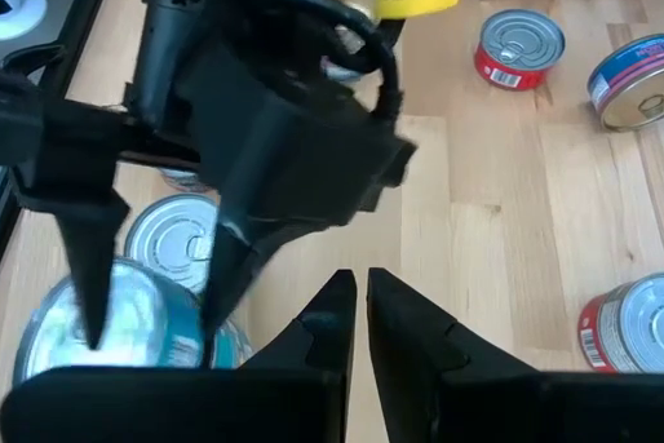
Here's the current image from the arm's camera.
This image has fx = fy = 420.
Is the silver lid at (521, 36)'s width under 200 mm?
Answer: Yes.
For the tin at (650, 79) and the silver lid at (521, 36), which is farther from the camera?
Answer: The silver lid.
